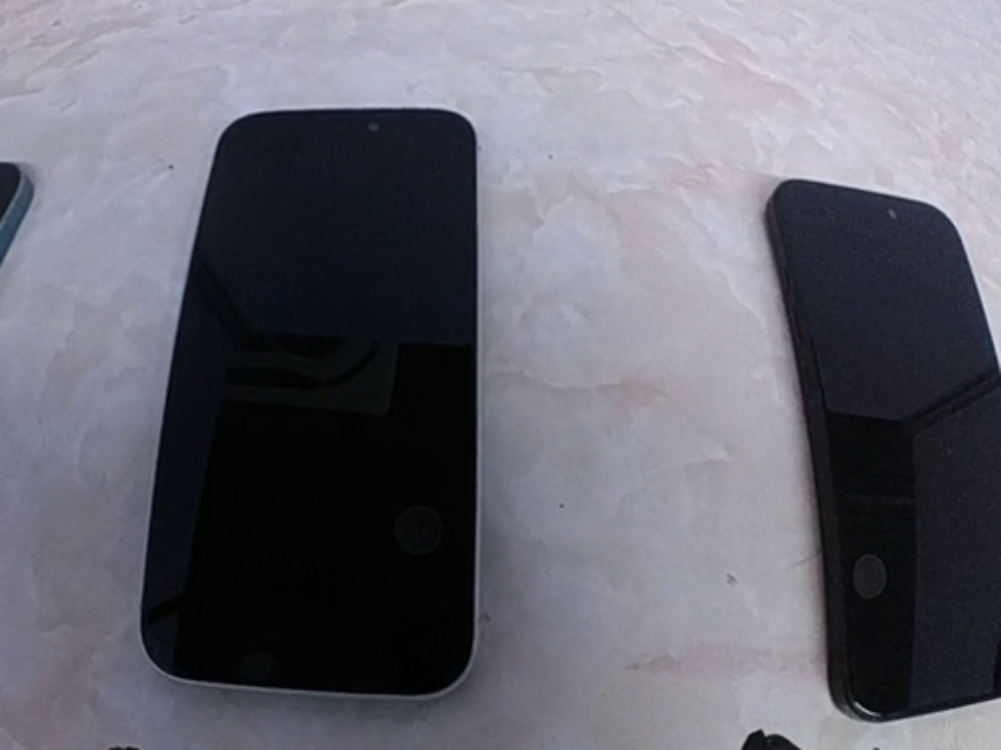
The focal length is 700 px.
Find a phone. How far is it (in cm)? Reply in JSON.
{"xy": [311, 533], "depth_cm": 14.0}
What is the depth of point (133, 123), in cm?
18.6
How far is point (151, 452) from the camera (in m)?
0.153
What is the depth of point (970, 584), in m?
0.139
